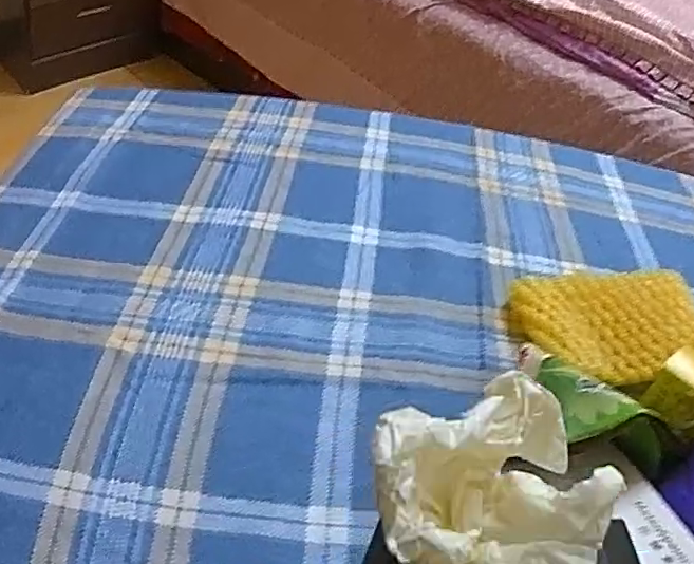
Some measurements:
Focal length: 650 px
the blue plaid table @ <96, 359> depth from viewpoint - 23 cm.
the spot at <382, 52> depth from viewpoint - 114 cm.
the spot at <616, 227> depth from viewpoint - 35 cm.
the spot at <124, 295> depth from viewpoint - 26 cm.
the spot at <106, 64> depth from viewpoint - 168 cm.
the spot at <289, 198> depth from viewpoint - 32 cm.
